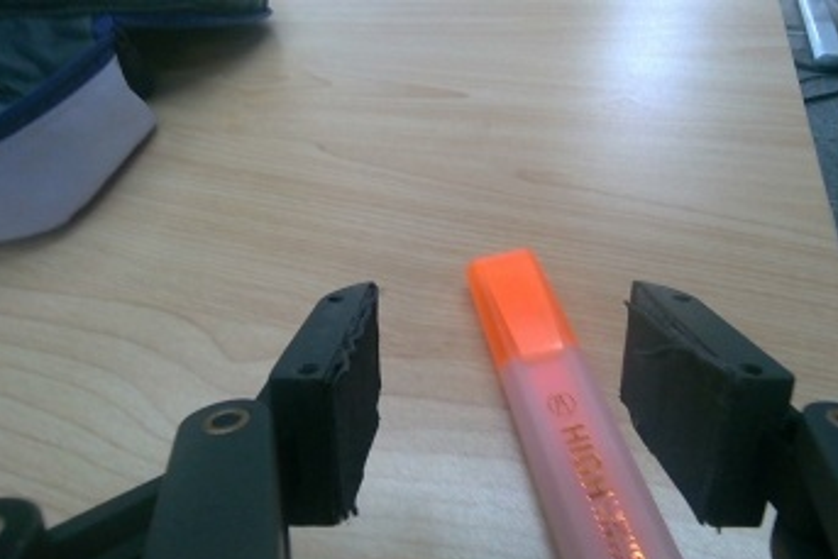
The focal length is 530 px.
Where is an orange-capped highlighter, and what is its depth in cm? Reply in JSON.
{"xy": [612, 538], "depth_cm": 11.9}
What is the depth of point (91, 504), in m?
0.143
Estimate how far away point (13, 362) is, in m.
0.174
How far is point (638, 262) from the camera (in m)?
0.186
